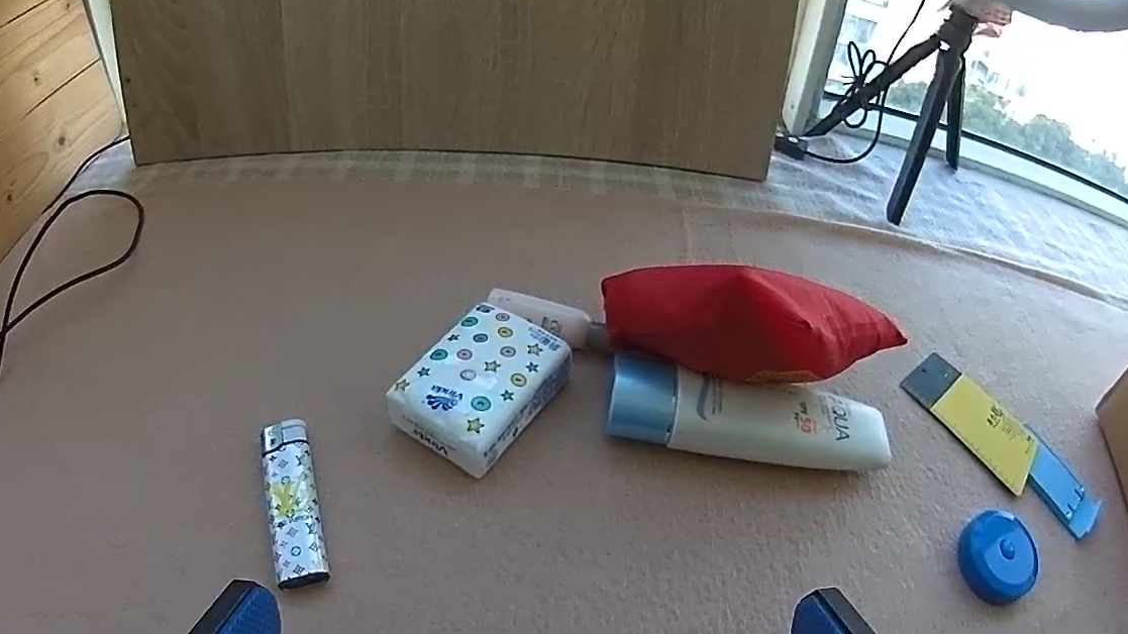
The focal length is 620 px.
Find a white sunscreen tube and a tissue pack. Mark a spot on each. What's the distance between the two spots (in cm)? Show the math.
White sunscreen tube: at (745, 416), depth ≈ 26.8 cm
Tissue pack: at (480, 389), depth ≈ 27.0 cm
Difference across the image ≈ 11.9 cm
Depth difference = 27.0 − 26.8 = 0.2 cm
Straight-line distance = √(difference across the image² + depth difference²) = √(11.9² + 0.2²) = 11.9 cm
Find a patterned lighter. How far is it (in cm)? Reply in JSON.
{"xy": [294, 506], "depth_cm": 25.0}
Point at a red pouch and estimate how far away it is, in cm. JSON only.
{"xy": [745, 319], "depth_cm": 24.1}
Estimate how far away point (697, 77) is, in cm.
39.8
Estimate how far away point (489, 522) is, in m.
0.262
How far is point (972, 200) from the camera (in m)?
0.479
